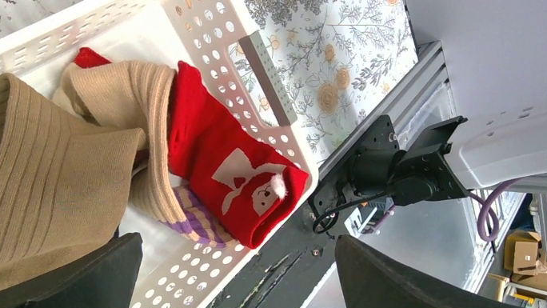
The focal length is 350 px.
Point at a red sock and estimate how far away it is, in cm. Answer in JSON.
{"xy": [241, 176], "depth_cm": 30.7}
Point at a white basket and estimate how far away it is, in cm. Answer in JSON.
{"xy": [186, 31], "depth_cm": 29.9}
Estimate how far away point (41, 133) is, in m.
0.21
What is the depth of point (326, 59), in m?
0.43
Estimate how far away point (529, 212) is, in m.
1.17
